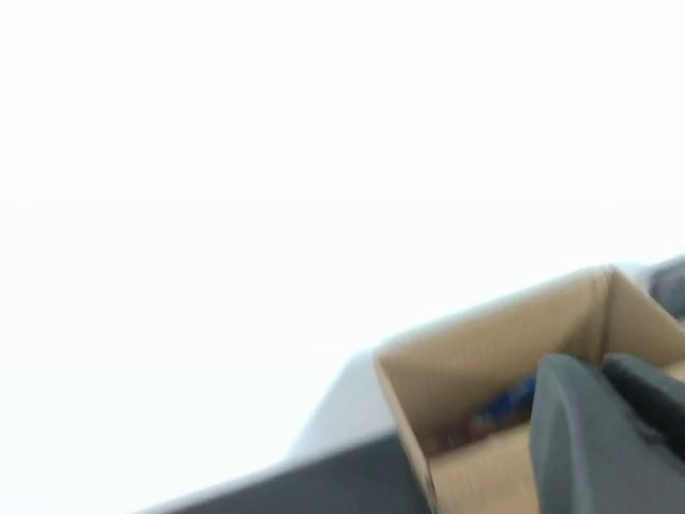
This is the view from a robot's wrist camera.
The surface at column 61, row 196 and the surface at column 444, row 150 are 23.2cm apart.
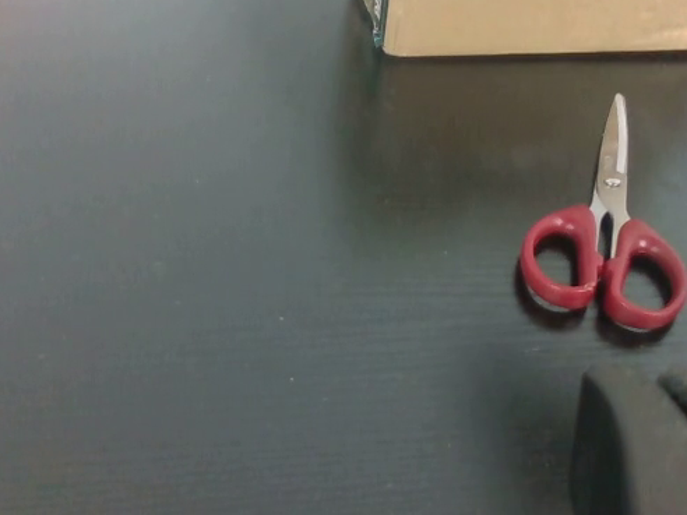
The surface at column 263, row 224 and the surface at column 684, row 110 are 24.8cm apart.
